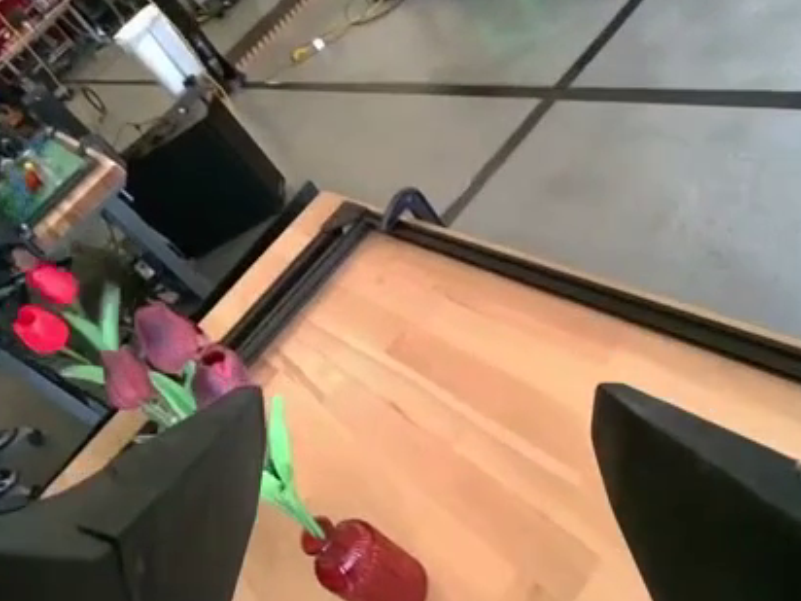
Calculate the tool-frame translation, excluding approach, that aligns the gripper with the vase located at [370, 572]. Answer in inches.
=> The sideways and vertical offset from the gripper's axis to the vase located at [370, 572] is 0.3 in to the left and 12.0 in down.
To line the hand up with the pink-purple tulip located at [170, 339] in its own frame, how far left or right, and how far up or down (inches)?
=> It's 5.2 in to the left and 3.9 in down in the gripper's frame.
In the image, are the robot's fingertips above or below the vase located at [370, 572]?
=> In the image, the robot's fingertips are above the vase located at [370, 572].
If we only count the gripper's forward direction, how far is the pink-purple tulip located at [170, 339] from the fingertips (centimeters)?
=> 25.9 cm along the approach axis.
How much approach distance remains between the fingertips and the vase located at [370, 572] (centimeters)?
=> 28.2 cm.
